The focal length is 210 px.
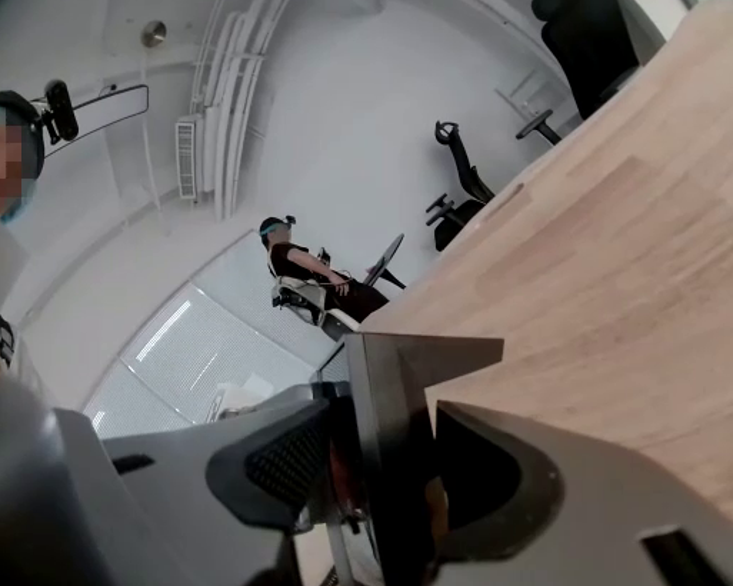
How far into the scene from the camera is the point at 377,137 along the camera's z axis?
1.694 metres

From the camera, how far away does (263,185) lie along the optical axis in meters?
2.457

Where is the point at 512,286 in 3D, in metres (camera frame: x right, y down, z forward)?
(0.159, -0.007, 0.208)

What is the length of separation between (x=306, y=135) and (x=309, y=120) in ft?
0.485

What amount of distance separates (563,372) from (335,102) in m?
2.378

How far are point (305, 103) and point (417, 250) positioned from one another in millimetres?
1896

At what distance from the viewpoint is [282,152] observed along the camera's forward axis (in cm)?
209.8

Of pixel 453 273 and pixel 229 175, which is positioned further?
pixel 229 175

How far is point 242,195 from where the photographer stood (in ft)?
8.865

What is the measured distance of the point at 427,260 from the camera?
226.0cm

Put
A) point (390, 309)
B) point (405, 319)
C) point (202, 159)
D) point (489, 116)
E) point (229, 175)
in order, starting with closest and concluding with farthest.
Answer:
point (405, 319)
point (390, 309)
point (489, 116)
point (202, 159)
point (229, 175)

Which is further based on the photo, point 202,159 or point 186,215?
point 186,215

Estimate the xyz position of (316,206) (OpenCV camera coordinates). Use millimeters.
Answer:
(-581, -994, 2374)

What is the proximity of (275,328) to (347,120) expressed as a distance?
2.190 meters

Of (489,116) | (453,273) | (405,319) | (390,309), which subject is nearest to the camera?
(453,273)

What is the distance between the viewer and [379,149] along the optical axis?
5.762ft

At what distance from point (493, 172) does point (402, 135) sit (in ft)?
2.761

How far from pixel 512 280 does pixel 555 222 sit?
0.285 ft

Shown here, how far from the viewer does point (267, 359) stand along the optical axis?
206.5 cm

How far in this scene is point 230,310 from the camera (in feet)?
6.909

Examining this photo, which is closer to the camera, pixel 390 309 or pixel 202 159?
pixel 390 309

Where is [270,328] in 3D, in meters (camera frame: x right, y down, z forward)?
(-1.034, 0.375, 2.225)

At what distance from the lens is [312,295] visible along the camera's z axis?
4.284 ft
